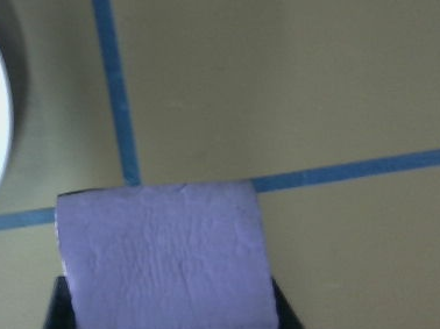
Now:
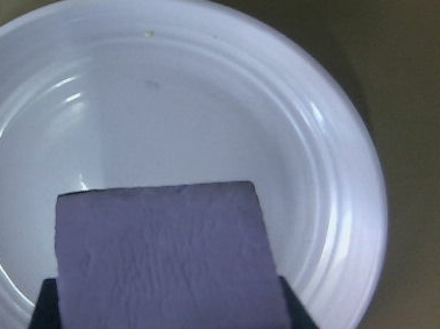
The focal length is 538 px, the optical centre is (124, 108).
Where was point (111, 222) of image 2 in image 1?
moved
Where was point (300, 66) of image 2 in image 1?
out of view
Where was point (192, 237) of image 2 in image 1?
moved
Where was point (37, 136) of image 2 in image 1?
out of view
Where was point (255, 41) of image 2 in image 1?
out of view
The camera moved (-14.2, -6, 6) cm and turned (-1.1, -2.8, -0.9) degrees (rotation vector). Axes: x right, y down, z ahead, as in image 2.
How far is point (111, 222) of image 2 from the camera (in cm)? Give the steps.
Match in image 1: it moved, so can't triangulate
Estimated depth ≈ 13.7 cm
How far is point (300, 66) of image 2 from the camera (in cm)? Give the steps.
Match in image 1: out of view, so can't triangulate
Estimated depth ≈ 19.9 cm
